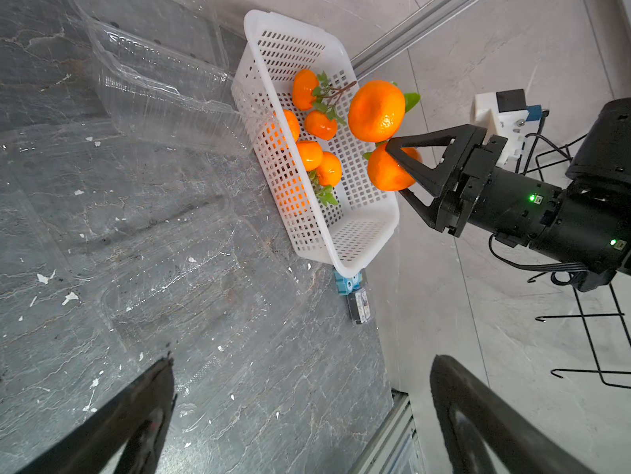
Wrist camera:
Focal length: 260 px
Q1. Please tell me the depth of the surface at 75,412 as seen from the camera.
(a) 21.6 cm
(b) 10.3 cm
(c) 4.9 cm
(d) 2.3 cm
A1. (a)

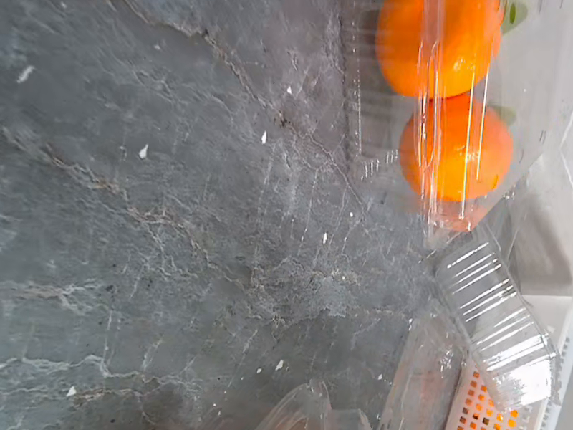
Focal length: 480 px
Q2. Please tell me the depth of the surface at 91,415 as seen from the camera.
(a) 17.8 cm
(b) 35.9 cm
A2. (a)

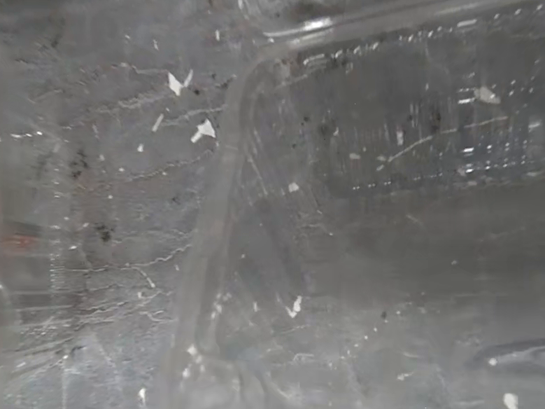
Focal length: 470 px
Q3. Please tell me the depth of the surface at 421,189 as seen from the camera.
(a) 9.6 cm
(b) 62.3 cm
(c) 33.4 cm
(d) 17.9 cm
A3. (d)

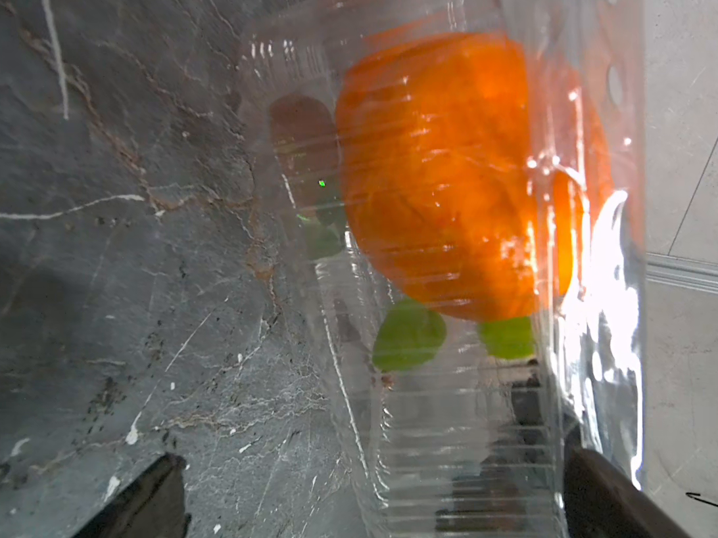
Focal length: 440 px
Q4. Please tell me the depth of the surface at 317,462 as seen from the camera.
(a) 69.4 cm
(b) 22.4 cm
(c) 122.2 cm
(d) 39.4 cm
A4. (b)

